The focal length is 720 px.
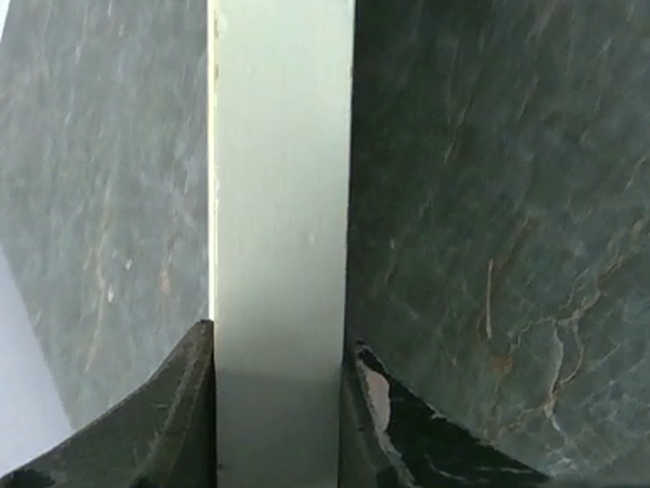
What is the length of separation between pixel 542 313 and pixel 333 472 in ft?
0.618

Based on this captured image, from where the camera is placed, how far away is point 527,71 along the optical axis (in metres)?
0.281

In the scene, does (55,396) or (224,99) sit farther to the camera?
(55,396)

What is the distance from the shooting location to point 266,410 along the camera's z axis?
0.118 metres

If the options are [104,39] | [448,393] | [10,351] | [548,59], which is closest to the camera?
[548,59]

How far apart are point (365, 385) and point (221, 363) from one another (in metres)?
0.025

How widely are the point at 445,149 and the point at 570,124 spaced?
2.32 inches

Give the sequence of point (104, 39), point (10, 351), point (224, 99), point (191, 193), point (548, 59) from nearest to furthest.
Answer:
point (224, 99) < point (548, 59) < point (191, 193) < point (104, 39) < point (10, 351)

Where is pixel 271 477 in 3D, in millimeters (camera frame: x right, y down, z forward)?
(-9, 39, 120)

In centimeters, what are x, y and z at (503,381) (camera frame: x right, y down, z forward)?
(7.5, 5.8, 30.8)

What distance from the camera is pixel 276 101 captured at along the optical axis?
115 mm

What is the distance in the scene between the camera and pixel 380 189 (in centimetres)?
34.7

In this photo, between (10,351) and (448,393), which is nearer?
(448,393)

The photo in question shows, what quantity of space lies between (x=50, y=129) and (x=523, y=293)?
492mm

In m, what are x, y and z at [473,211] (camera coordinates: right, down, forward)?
(0.062, -0.014, 0.309)

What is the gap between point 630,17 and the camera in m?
0.249

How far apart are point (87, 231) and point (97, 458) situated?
560 mm

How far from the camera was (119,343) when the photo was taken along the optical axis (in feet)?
1.932

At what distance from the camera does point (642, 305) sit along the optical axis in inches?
10.22

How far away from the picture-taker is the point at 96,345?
62.6 cm

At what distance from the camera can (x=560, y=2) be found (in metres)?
0.267

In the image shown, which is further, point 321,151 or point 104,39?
point 104,39

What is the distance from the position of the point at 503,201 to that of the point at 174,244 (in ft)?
0.884
